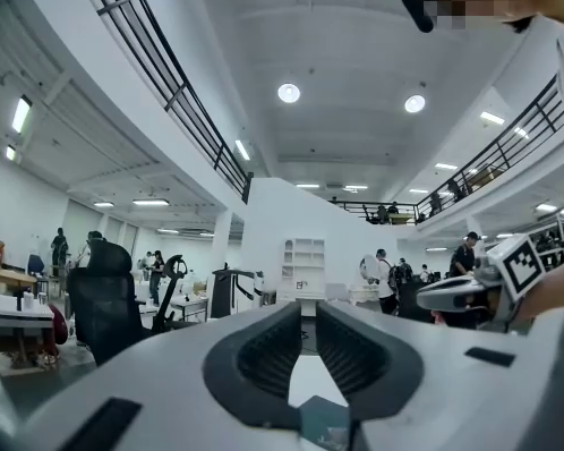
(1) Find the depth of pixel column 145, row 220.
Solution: 6.07 m
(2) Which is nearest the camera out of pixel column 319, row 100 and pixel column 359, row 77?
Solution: pixel column 359, row 77
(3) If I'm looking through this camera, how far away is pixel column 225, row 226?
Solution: 3.67 m
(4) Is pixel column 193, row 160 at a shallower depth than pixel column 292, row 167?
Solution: yes
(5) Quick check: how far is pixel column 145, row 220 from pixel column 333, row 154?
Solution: 8.11 m
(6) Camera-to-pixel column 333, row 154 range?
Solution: 6.47 m
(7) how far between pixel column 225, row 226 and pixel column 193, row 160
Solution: 1.59 m
